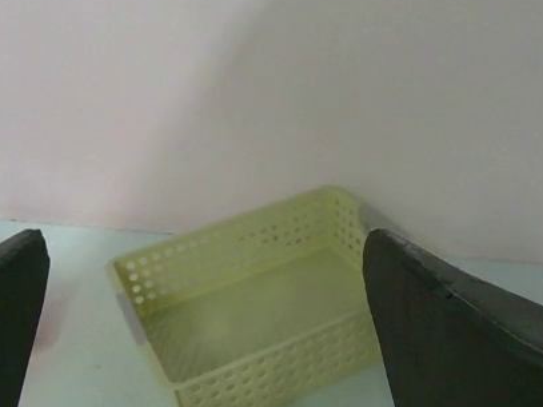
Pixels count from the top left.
estimated depth of the spot at <356, 260>: 69.4 cm
farther from camera (the spot at <387, 244> vs the spot at <378, 171>): the spot at <378, 171>
the spot at <182, 140> camera range: 74.3 cm
est. distance the spot at <387, 244> to the spot at <151, 299>: 54.9 cm
the spot at <356, 260> → the spot at <12, 371> length: 59.5 cm
